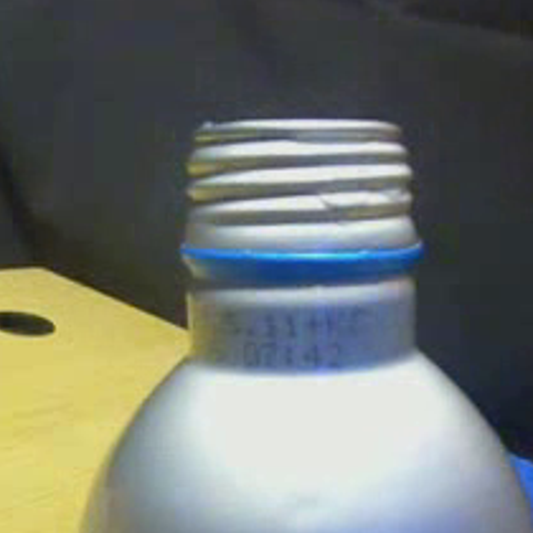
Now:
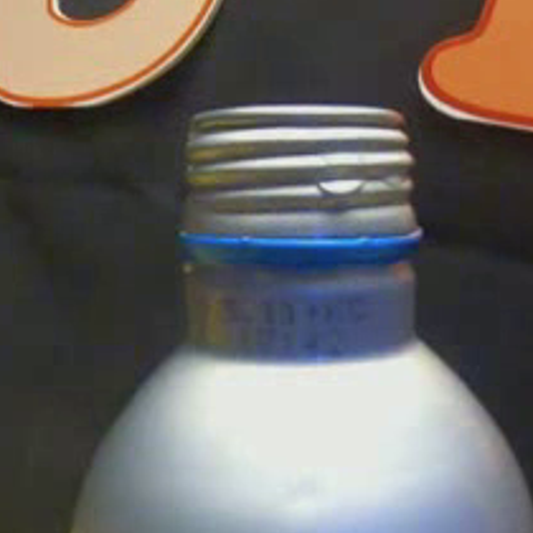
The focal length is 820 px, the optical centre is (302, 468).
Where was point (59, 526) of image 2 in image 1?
hidden
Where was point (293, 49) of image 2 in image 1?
out of view
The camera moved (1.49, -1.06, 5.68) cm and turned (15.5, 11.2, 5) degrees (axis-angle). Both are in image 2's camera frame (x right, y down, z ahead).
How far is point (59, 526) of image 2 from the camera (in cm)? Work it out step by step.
Same point in image 1: hidden, so can't triangulate
Depth by eye ~ 54.3 cm
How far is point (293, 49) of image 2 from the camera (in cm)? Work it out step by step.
Same point in image 1: out of view, so can't triangulate
Depth by eye ~ 40.3 cm
